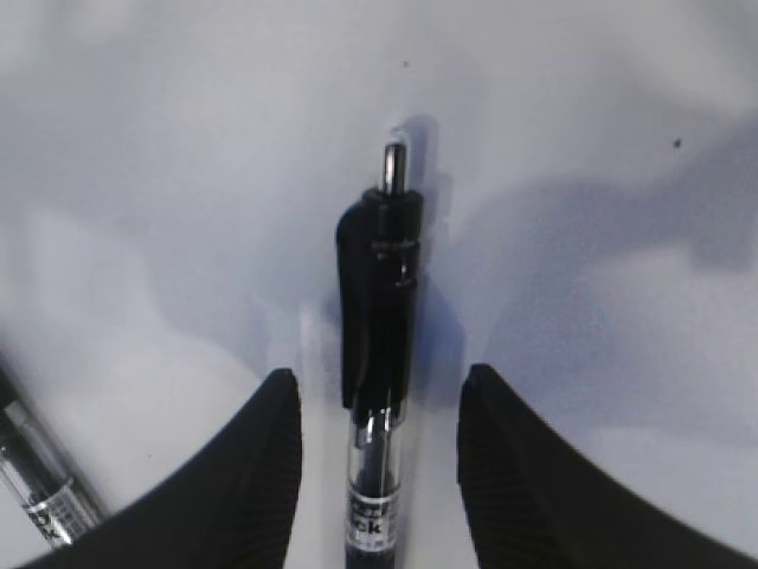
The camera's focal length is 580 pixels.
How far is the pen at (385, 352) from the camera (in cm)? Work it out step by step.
Actual size ≈ 1.4 cm
Endpoints: (341, 350), (411, 354)
Apparent size = sqrt((411 - 341)^2 + (354 - 350)^2) = 70 px
Distance from the camera = focal length * actual size / apparent size = 580 * 1.4 / 70 = 11.6 cm
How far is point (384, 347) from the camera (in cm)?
11.3
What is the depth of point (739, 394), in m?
0.120
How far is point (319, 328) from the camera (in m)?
0.124
